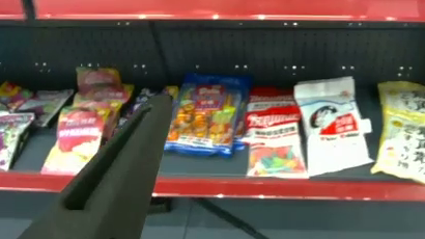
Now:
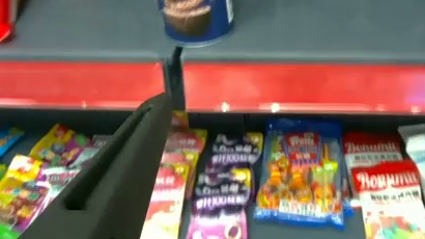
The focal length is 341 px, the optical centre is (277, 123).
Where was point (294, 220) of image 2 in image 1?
[190, 151]
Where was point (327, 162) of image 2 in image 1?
[226, 107]
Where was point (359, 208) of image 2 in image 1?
[247, 143]
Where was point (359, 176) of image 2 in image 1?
[250, 117]
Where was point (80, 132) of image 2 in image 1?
[25, 88]
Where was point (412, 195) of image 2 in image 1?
[290, 131]
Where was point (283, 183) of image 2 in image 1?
[185, 122]
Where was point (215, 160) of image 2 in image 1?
[135, 107]
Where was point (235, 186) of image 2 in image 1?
hidden
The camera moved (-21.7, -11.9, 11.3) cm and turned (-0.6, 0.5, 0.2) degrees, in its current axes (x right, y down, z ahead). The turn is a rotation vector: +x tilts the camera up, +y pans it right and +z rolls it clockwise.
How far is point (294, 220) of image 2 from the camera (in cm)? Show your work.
In image 1: (190, 151)
Lens distortion: small
Without the rotation = (190, 151) rotated by (0.6, -0.5, -0.2) degrees = (187, 148)
Parallax in x = 187 - 294 = -107 px
Pixels from centre = 187 - 277 = -90 px
Depth = (focal length · move right - pixels from centre · move ahead) / parallax = (341 · (-21.7) - (-90) · 11.3) / (-107) = (-7399.7 - (-1017)) / (-107) = -6382.7 / (-107) = 59.7 cm
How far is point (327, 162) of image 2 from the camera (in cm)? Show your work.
In image 1: (226, 107)
Lens distortion: small
Without the rotation = (226, 107) rotated by (0.6, -0.5, -0.2) degrees = (223, 104)
Parallax in x = 223 - 327 = -104 px
Pixels from centre = 223 - 277 = -54 px
Depth = (focal length · move right - pixels from centre · move ahead) / parallax = (341 · (-21.7) - (-54) · 11.3) / (-104) = (-7399.7 - (-610.2)) / (-104) = -6789.5 / (-104) = 65.3 cm
